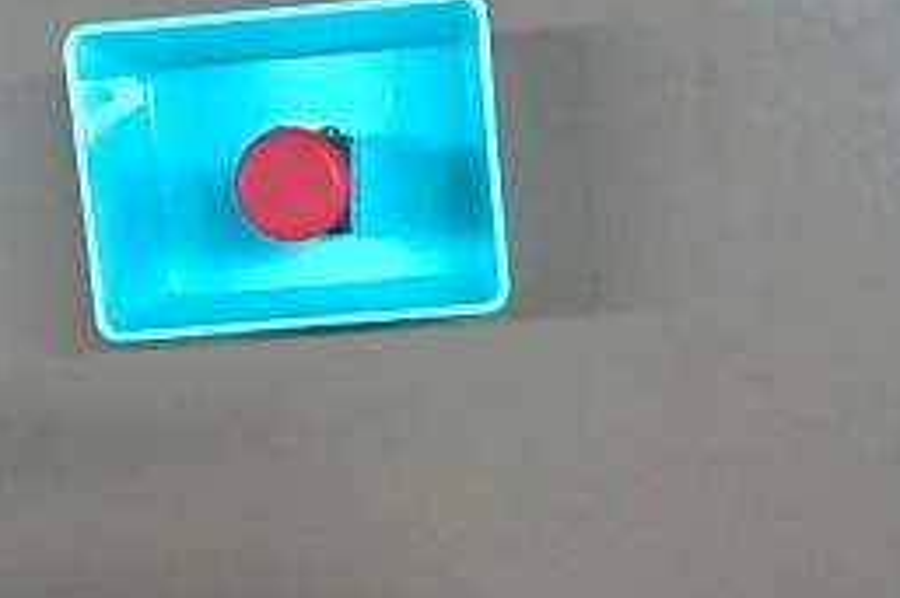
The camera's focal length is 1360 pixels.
Query: Test: the red cap width greater than 2 centimeters?
A: No
B: Yes
Result: B: Yes
Query: Roughly how far is the red cap seen at (292, 180) from the blue bin seen at (386, 75) in the actual scene?
A: 9 centimeters
B: 4 centimeters
Result: A: 9 centimeters
Query: Give me the depth of the blue bin.
A: 25 centimeters
B: 53 centimeters
Result: B: 53 centimeters
